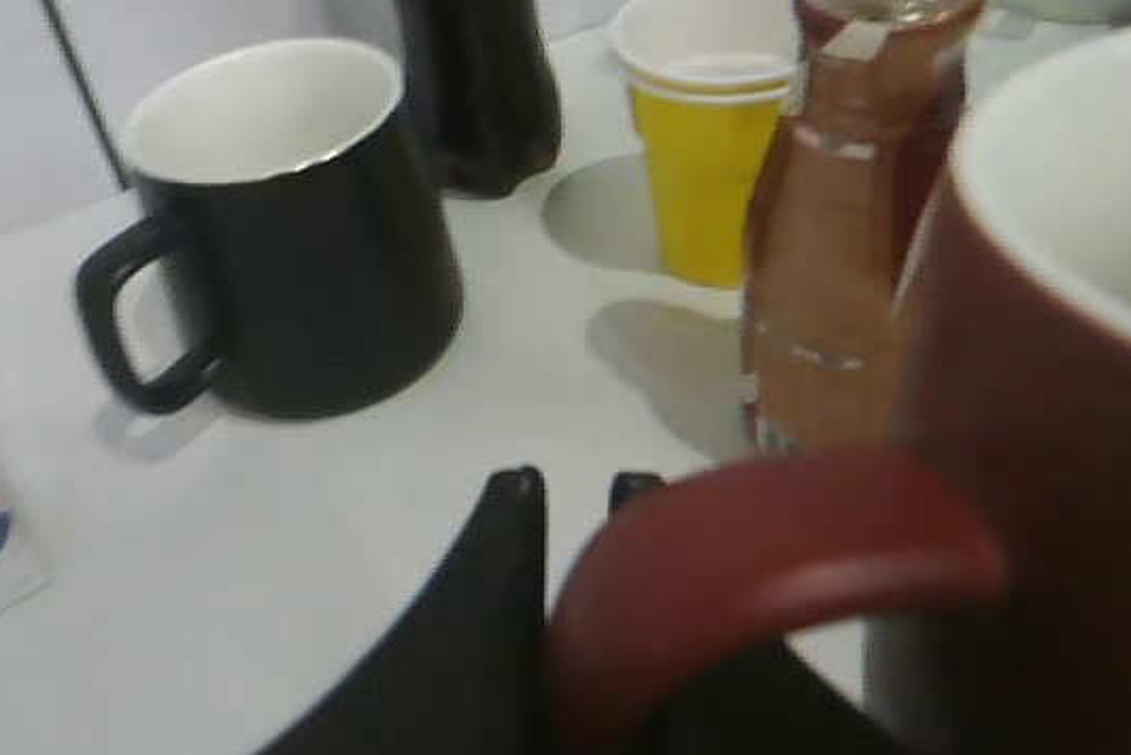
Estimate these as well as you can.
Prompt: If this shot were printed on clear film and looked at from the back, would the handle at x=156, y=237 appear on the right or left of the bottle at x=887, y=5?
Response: right

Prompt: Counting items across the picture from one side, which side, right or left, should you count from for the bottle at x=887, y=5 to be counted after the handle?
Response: left

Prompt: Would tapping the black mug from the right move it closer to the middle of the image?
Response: no

